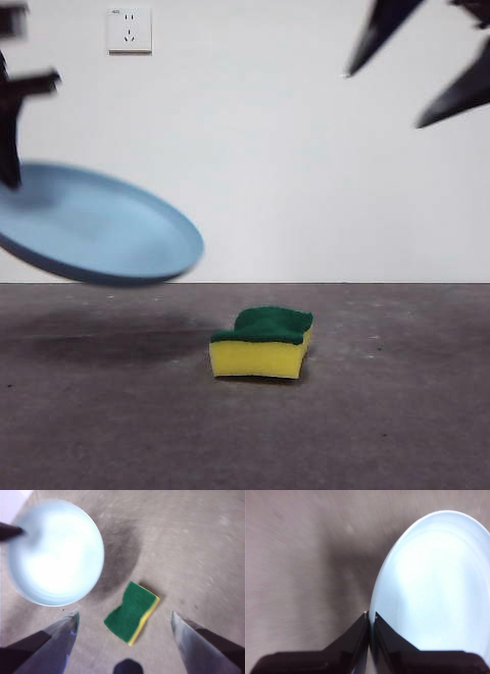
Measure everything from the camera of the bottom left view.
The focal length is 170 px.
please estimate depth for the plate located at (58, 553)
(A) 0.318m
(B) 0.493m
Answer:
(A)
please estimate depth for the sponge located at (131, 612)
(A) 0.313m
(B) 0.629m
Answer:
(A)
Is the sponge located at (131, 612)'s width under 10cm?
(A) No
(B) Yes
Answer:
(B)
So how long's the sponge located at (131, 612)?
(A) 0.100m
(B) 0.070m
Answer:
(A)
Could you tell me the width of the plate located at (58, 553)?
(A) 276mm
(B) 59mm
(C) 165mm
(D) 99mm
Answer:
(C)
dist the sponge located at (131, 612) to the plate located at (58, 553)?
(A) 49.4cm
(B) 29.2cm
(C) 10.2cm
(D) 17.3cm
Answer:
(D)
